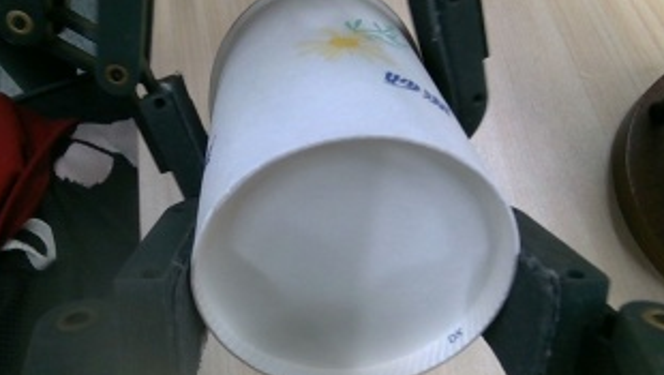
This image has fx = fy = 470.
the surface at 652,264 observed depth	6.4 inches.
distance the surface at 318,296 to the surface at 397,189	0.8 inches.
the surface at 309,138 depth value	2.4 inches.
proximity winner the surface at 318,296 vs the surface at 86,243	The surface at 318,296.
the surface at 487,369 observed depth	6.3 inches.
